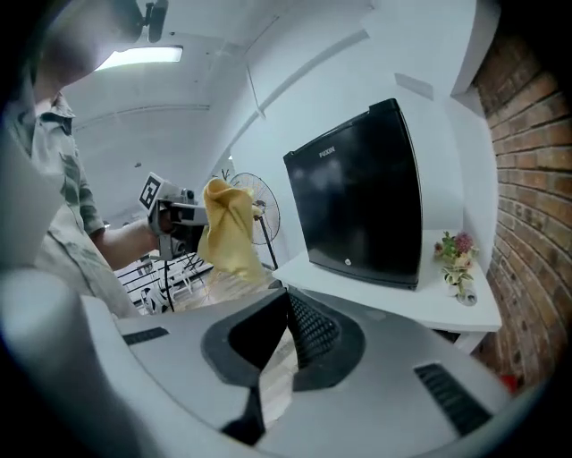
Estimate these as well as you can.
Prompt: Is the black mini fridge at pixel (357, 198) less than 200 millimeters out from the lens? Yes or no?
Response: no

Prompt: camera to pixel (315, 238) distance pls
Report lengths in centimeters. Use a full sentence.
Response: In this image, the depth of pixel (315, 238) is roughly 49.2 centimeters.

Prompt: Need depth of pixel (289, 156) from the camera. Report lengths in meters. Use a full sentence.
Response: In this image, the depth of pixel (289, 156) is roughly 0.465 meters.

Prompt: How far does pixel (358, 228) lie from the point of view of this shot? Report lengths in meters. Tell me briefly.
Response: Looking through the camera, pixel (358, 228) is about 0.351 meters away.

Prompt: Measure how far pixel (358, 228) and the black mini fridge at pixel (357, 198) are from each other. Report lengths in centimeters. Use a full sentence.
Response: The black mini fridge at pixel (357, 198) lies at a distance from pixel (358, 228) of about 8.5 centimeters.

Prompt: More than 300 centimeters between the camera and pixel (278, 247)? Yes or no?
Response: no

